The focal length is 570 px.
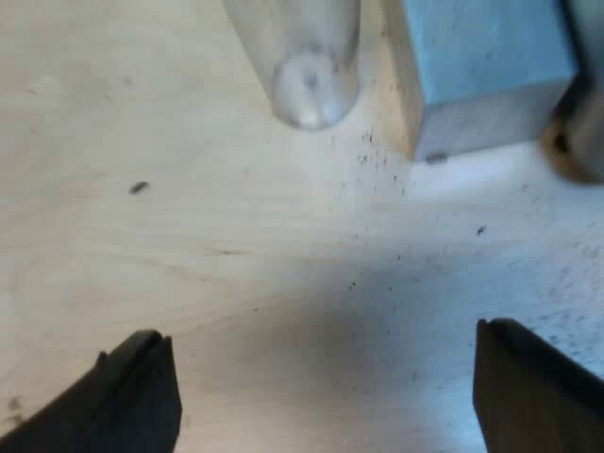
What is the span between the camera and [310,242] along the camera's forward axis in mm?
244

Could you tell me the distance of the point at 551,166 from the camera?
239 millimetres

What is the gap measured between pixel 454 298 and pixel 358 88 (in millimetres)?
100

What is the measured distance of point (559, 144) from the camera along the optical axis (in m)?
0.240

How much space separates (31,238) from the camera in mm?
258

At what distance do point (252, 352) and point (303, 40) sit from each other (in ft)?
0.407

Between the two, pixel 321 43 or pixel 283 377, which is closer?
pixel 321 43

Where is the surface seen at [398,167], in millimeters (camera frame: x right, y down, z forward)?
(38, -32, 247)

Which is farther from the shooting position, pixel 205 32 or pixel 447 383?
pixel 205 32

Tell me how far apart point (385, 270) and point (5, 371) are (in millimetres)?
167

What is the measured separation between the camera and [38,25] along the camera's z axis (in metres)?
0.282

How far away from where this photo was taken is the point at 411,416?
22.5 centimetres

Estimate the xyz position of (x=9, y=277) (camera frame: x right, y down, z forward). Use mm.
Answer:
(-132, 16, 255)

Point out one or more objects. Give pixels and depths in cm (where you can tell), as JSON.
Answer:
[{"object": "table", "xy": [189, 245], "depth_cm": 25.0}, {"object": "measuring glass", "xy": [311, 66]}]

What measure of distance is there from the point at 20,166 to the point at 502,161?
216mm

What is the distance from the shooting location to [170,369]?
4.53 inches

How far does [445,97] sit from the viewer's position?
19.5 centimetres
